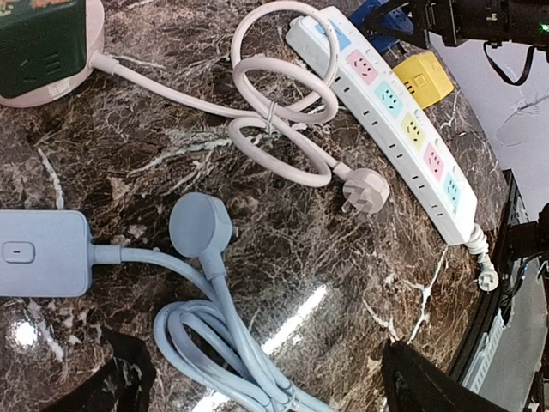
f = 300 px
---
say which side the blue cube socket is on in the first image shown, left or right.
right
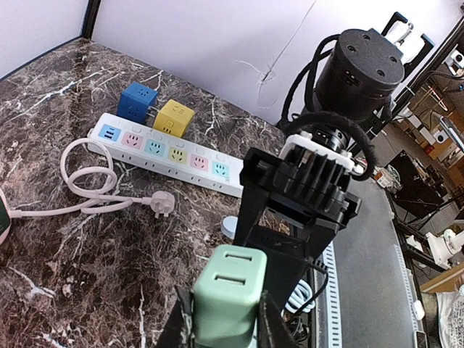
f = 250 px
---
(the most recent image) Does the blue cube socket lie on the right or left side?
left
